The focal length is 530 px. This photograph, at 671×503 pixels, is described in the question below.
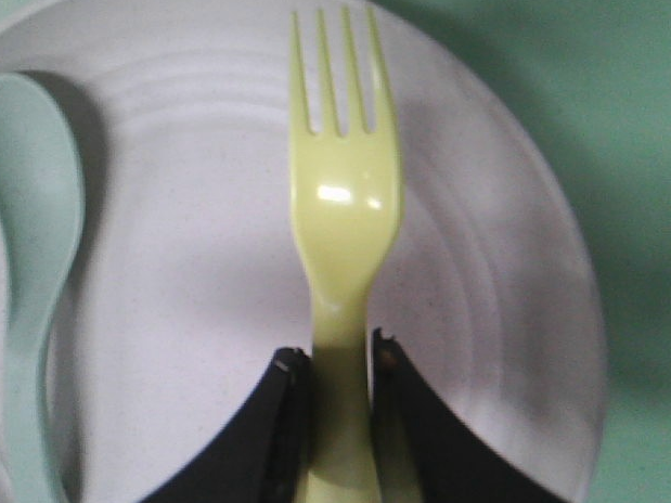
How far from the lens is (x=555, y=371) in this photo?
154 millimetres

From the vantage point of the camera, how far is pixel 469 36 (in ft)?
0.54

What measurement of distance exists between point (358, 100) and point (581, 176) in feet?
0.28

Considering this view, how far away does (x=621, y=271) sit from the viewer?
167 millimetres

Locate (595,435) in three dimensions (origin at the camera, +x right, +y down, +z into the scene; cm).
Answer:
(6.9, 4.9, 14.6)

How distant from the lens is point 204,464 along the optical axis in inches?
2.85

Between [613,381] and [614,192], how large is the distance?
0.06m

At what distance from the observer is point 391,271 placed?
0.569ft

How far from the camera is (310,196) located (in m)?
0.12

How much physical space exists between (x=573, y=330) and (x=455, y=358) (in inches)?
1.53

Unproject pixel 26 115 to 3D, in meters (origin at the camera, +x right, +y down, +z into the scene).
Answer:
(-0.099, -0.044, 0.172)

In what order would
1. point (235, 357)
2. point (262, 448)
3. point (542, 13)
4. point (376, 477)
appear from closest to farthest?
point (262, 448), point (376, 477), point (542, 13), point (235, 357)

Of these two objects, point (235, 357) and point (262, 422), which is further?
point (235, 357)

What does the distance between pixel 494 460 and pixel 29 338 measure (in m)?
0.16

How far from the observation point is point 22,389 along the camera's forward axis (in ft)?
0.57

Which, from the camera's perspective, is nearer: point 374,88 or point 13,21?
point 374,88

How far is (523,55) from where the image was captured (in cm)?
16.3

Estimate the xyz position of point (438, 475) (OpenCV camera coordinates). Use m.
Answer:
(0.013, 0.028, 0.069)

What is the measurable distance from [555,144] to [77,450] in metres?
0.19

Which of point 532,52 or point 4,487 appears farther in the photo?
point 4,487

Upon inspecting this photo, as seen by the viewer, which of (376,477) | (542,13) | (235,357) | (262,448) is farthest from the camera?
(235,357)

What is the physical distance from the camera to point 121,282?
0.18 m

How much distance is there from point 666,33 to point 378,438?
14.6 centimetres
